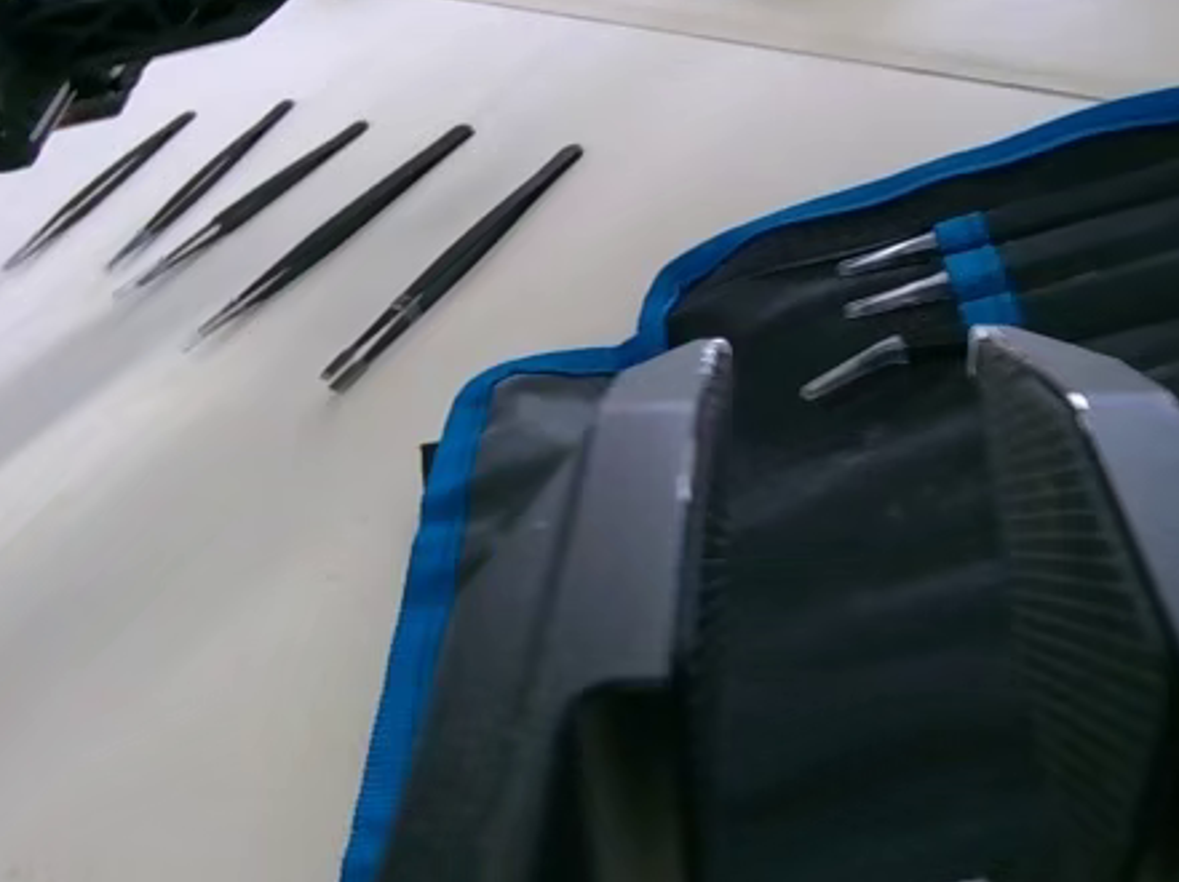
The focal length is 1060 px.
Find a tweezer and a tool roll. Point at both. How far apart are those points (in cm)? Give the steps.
Tweezer: at (471, 247), depth ≈ 34.5 cm
Tool roll: at (851, 709), depth ≈ 18.0 cm
Difference across the image ≈ 14.0 cm
Depth difference = 34.5 - 18.0 = 16.5 cm
Straight-line distance = √(difference across the image² + depth difference²) = √(14.0² + 16.5²) = 21.6 cm
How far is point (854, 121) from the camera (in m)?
0.324
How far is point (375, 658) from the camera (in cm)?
23.4
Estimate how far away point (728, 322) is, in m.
0.266
